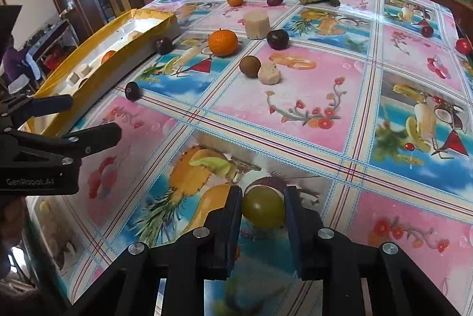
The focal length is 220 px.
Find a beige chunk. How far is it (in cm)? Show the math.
Pixel: (269, 74)
Endpoints: (257, 73), (280, 73)
Size in pixels = 280 - 257 = 23 px
Real size ≈ 2.2 cm
Depth = focal length · real size / size in pixels = 220 · 2.2 / 23 = 21.0 cm
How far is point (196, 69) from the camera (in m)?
0.237
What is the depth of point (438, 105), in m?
0.170
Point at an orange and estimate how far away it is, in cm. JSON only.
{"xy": [222, 40], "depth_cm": 22.4}
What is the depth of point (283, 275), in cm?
10.8
